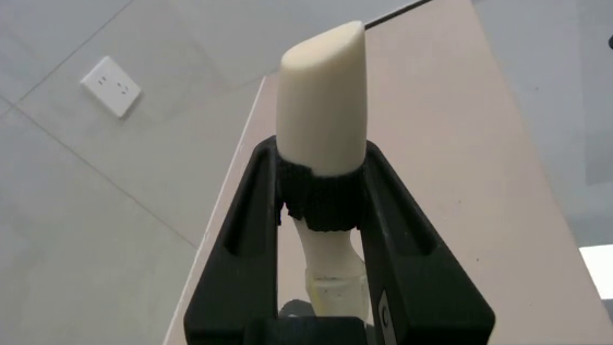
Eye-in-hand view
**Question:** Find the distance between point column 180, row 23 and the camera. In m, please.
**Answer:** 0.888 metres from the camera.

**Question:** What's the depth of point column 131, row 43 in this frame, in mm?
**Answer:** Somewhere near 726 millimetres.

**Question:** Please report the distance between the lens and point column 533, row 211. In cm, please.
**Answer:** That's 43.1 centimetres.

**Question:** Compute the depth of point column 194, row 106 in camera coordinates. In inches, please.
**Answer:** Point column 194, row 106 sits about 33.2 inches away.

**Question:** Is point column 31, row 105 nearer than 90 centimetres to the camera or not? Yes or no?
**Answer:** yes

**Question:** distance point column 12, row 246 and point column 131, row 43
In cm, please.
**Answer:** About 46.5 centimetres.

